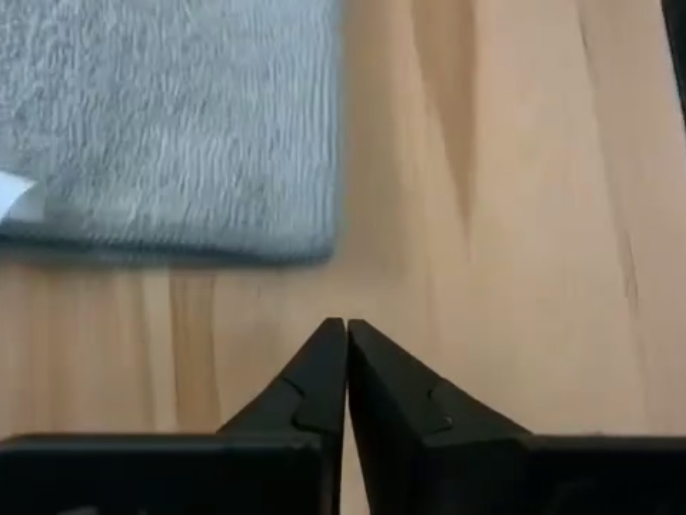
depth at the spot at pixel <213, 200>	14.4 centimeters
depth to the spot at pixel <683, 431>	20.7 centimeters
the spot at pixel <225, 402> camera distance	14.2 centimeters
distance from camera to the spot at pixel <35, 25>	13.7 centimeters
